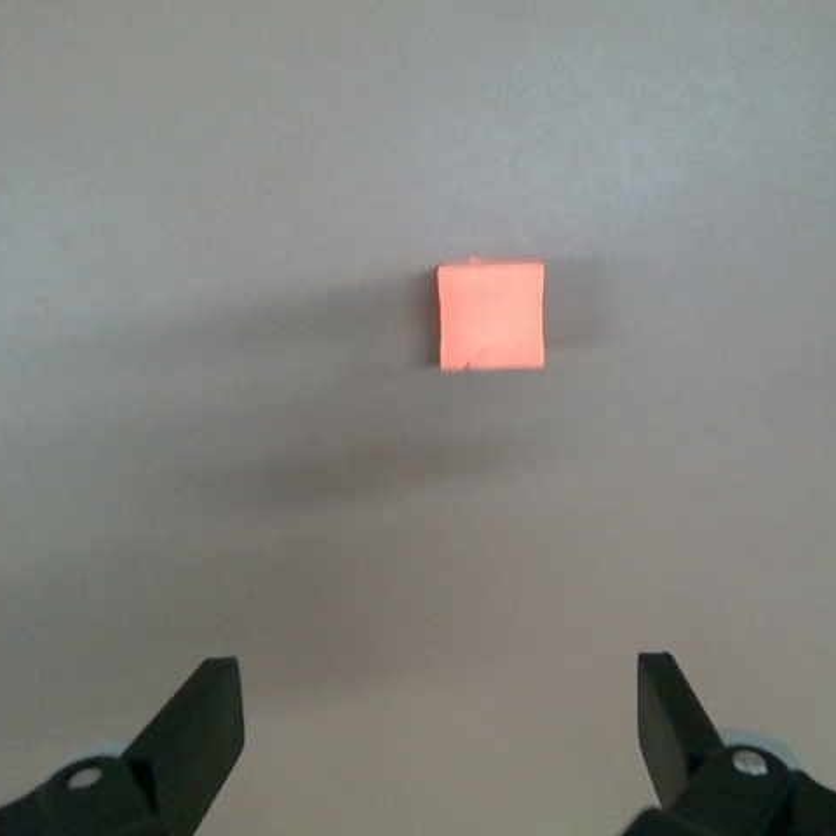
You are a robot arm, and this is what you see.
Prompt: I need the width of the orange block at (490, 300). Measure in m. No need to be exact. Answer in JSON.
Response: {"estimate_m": 0.06}

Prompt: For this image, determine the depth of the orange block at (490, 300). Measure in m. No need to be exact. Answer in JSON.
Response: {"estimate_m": 0.41}

